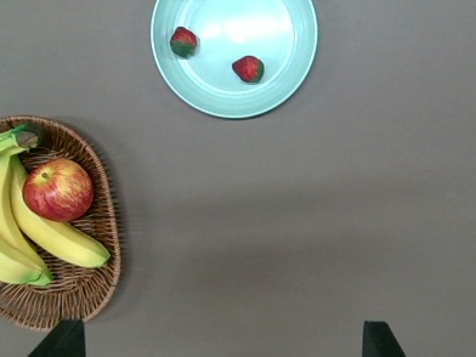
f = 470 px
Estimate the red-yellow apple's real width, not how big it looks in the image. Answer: ~7.7 cm
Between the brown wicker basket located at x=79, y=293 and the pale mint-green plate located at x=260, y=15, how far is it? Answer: ~42.5 cm
